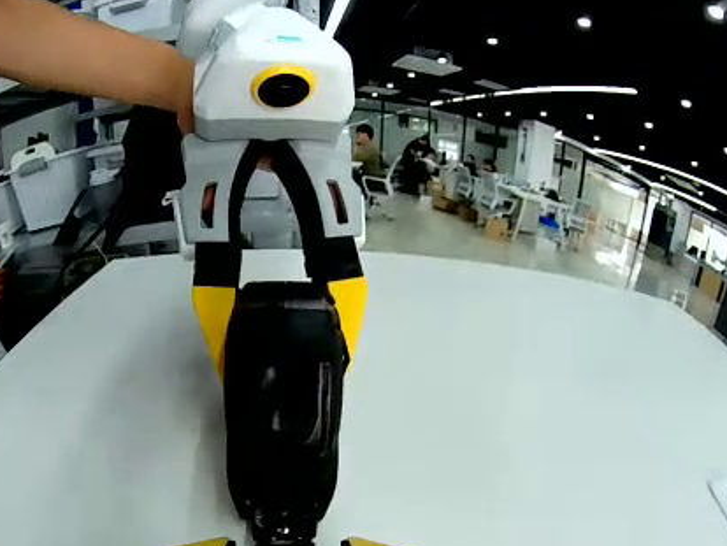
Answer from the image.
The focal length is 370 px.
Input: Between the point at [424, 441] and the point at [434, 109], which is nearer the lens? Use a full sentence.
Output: Weighing the point at [434, 109] against the point at [424, 441] for camera distance, the nearer is the point at [424, 441].
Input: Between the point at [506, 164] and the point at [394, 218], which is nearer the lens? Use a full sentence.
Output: Weighing the point at [394, 218] against the point at [506, 164] for camera distance, the nearer is the point at [394, 218].
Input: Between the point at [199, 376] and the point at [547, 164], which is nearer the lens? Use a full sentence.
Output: Weighing the point at [547, 164] against the point at [199, 376] for camera distance, the nearer is the point at [199, 376].
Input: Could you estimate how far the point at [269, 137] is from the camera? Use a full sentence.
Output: The point at [269, 137] has a depth from the camera of 0.18 m.
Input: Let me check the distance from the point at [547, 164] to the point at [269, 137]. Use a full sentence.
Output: The actual distance between the point at [547, 164] and the point at [269, 137] is close to 5.86 m.
